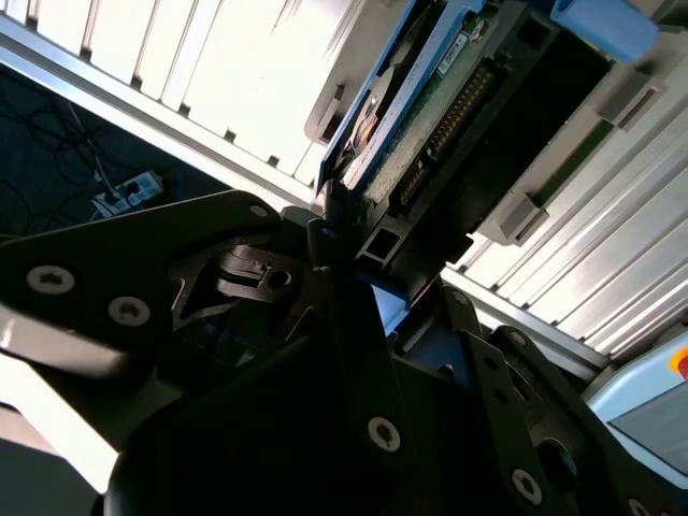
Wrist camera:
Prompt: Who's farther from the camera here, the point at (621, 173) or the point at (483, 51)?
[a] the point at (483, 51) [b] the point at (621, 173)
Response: [b]

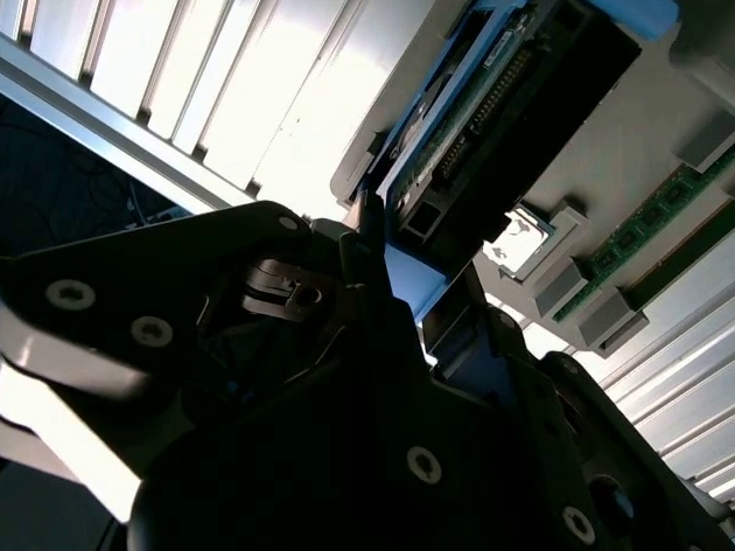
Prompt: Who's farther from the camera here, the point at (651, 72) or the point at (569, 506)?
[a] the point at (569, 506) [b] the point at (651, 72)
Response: [b]

